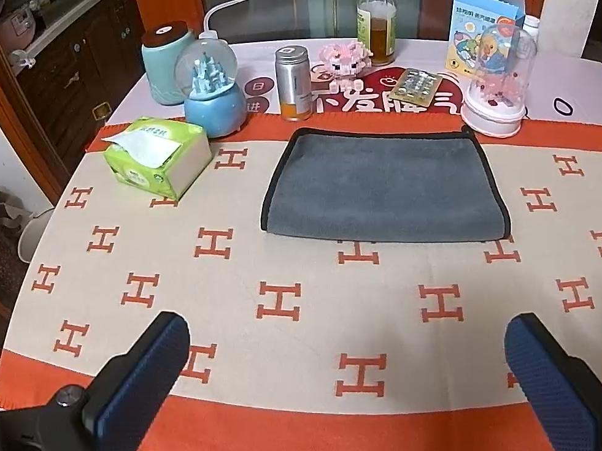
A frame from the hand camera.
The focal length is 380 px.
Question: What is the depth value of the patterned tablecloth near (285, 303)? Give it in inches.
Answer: 15.4 inches

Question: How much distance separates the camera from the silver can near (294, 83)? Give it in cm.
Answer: 53.9 centimeters

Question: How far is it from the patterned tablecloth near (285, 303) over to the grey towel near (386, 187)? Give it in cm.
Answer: 19.8 centimeters

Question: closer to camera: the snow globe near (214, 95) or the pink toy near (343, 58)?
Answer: the snow globe

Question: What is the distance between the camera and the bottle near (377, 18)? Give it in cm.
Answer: 62.2 centimeters

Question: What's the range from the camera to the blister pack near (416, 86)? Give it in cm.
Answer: 64.5 centimeters

